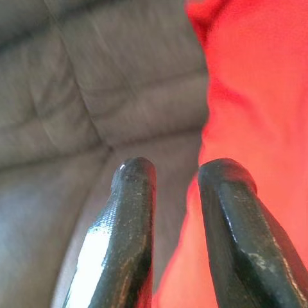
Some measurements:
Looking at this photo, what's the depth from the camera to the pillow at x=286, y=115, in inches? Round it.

11 inches

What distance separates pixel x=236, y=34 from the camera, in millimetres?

400 millimetres

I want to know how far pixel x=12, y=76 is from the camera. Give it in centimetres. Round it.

66 centimetres

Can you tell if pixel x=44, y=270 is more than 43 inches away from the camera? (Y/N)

N

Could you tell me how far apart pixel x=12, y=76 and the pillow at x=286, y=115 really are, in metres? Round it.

0.65 metres

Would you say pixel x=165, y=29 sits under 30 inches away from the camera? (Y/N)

Y

